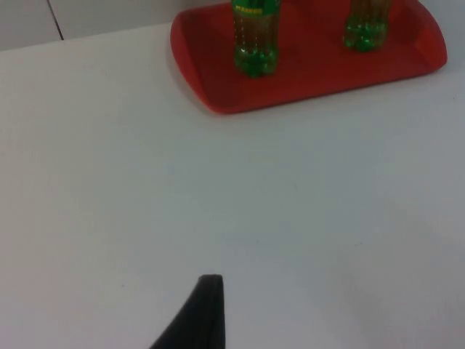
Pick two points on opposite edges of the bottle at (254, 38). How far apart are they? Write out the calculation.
Physical size ~ 5.6 cm
Edge pixels: (235, 38), (277, 38)
Size in pixels = 277 - 235 = 42 px
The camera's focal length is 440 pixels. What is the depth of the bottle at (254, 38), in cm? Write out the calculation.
Depth = focal length * physical size / size in pixels = 440 * 5.6 / 42 = 58.7 cm
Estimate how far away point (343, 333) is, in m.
0.399
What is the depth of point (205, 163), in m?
0.531
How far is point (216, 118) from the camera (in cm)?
58.0
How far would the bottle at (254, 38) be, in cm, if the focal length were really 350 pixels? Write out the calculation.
Depth = focal length * physical size / size in pixels = 350 * 5.6 / 42 = 46.7 cm
